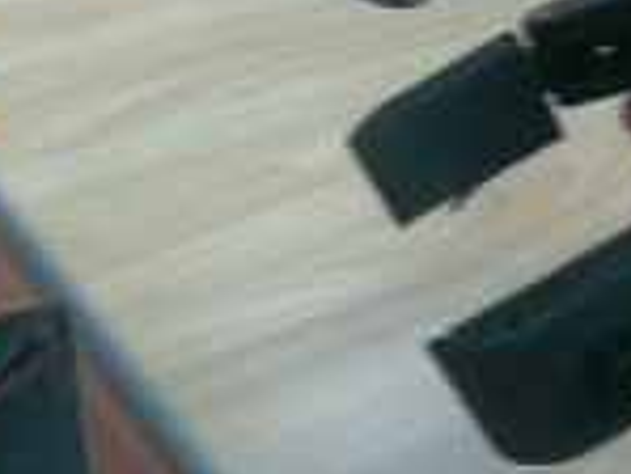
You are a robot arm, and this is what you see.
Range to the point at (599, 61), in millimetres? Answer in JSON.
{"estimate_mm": 187}
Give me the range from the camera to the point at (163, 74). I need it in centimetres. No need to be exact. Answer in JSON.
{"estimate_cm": 44}
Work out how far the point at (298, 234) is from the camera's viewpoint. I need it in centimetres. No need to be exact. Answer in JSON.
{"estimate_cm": 37}
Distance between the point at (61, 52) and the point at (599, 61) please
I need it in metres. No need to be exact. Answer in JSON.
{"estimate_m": 0.31}
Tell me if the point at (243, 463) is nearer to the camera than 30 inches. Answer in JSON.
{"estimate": true}
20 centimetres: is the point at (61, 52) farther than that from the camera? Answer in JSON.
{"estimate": true}
